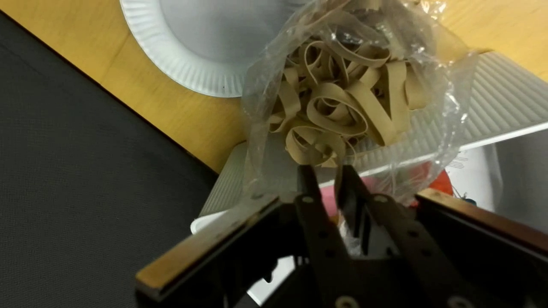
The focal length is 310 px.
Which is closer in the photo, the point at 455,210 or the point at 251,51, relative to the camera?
the point at 455,210

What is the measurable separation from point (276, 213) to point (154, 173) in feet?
1.40

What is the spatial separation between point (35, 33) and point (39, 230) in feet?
0.88

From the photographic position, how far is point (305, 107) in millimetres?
243

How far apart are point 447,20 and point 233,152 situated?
1.019ft

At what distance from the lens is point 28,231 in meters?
0.37

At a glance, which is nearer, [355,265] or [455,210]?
[355,265]

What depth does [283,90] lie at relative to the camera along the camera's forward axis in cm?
23.4

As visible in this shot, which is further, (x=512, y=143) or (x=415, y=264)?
(x=512, y=143)

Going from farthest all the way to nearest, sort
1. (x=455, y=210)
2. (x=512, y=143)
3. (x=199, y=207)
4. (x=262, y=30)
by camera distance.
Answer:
(x=199, y=207) > (x=512, y=143) > (x=262, y=30) > (x=455, y=210)

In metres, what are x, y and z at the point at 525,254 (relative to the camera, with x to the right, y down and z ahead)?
(0.075, 0.030, 0.094)

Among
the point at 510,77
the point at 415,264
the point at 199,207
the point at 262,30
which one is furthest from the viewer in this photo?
the point at 199,207

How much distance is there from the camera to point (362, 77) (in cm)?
22.5

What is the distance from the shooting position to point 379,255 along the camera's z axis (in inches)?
3.92

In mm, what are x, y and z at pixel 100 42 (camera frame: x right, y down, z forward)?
(-232, -151, 422)

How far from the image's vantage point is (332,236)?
0.10 m

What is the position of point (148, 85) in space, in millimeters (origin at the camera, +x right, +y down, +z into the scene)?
(-179, -99, 448)

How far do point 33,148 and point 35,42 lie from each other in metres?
0.15

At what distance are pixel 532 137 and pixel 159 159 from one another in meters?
0.53

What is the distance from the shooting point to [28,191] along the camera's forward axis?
38.9 cm

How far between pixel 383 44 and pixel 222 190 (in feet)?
0.81

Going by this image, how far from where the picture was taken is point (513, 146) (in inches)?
16.43

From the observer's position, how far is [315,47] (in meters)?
0.23
